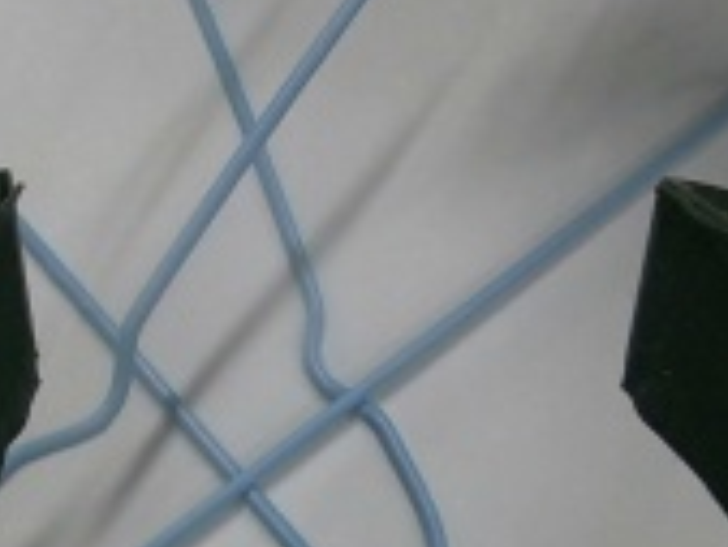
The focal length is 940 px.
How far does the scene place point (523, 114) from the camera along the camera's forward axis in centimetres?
31.5

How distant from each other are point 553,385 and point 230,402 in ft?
0.295

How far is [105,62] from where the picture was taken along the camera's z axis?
291 mm

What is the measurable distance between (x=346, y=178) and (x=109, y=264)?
0.251 feet

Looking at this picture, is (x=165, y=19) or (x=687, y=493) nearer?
(x=687, y=493)

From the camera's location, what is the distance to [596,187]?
0.998 ft

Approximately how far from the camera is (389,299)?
0.266 metres

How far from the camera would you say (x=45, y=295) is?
0.245 metres

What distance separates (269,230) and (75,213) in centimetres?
5.5

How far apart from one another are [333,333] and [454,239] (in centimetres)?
5.1

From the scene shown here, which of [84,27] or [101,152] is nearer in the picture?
[101,152]

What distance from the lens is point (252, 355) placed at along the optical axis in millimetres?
248

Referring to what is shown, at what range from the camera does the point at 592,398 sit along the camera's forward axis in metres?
0.263

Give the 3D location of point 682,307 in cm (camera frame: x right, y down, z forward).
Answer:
(3.5, 0.4, 10.7)

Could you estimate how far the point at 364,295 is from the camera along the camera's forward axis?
0.266 metres

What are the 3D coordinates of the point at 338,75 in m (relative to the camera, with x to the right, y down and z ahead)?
(-0.009, -0.064, 0.308)

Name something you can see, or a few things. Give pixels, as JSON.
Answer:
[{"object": "crossed hanger wires", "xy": [239, 480]}]
